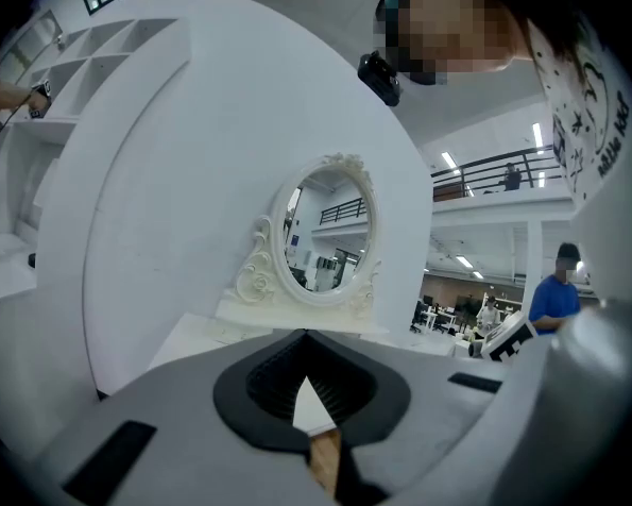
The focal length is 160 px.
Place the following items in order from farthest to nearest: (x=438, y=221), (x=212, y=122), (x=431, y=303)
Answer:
(x=431, y=303)
(x=438, y=221)
(x=212, y=122)

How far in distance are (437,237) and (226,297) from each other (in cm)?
467.6

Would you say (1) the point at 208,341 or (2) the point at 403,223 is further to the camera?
(2) the point at 403,223

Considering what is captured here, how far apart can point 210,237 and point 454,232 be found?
3986 millimetres

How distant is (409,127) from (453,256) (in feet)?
12.770

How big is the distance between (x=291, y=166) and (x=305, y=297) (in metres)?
0.543

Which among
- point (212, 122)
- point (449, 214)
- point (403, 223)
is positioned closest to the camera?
point (212, 122)

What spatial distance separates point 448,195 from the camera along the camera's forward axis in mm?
2736

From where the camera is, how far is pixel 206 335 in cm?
39.7

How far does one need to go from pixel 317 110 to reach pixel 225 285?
0.919 m

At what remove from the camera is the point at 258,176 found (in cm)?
56.5

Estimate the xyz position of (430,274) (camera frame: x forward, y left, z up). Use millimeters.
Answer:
(6003, -4825, -914)

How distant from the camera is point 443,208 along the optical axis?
8.492ft

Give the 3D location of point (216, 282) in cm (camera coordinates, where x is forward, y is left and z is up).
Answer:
(51.8, 36.2, -10.8)

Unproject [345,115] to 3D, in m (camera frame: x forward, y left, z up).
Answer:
(0.731, -0.176, 0.767)

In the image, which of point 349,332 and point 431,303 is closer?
point 349,332

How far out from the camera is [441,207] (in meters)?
2.636

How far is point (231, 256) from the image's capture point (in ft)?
1.768

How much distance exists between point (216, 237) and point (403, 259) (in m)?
1.014

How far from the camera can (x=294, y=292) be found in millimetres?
604

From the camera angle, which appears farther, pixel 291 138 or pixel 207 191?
pixel 291 138

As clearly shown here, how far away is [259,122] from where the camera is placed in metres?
0.545

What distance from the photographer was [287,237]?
0.599m
